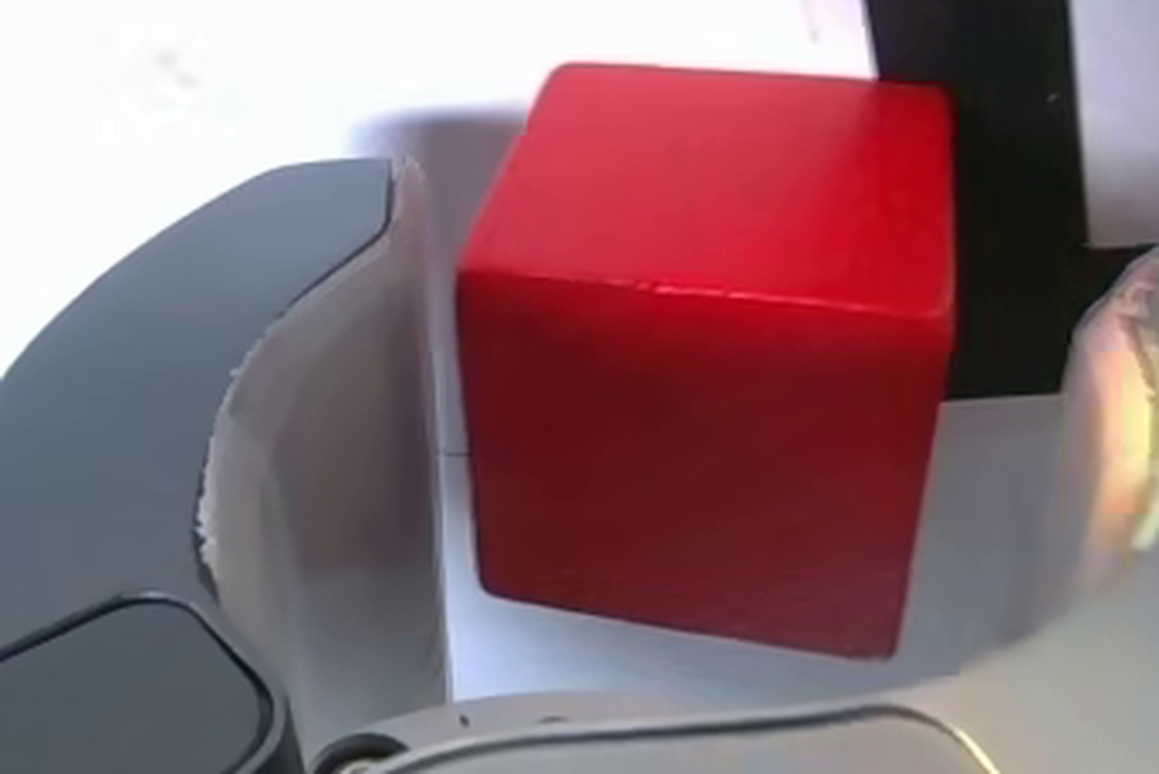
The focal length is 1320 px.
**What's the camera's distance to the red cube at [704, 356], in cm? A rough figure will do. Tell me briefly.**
The red cube at [704, 356] has a depth from the camera of 11 centimeters.

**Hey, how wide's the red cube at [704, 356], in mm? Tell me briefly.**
The red cube at [704, 356] is approximately 40 millimeters in width.

